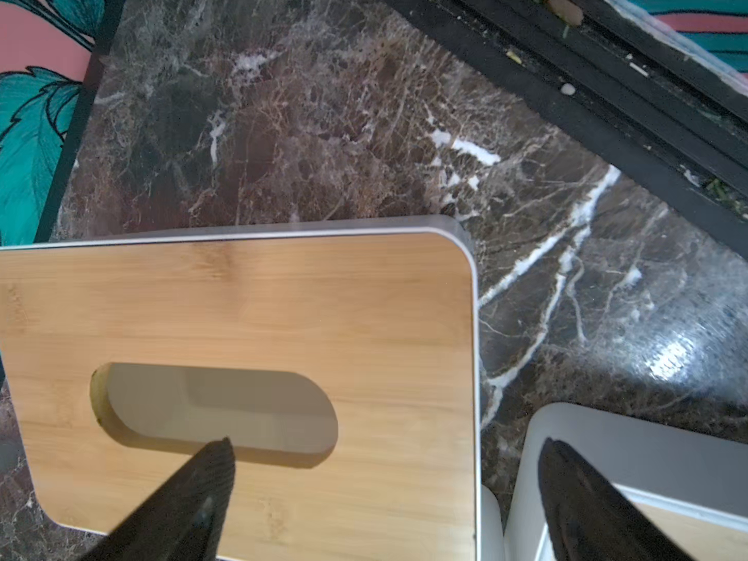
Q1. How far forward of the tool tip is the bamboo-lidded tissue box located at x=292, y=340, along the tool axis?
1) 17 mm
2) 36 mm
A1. 2

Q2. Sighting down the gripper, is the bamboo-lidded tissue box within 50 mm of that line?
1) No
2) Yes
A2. 2

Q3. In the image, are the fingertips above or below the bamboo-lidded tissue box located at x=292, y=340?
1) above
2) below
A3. 2

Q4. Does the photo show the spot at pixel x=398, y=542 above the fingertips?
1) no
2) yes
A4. 1

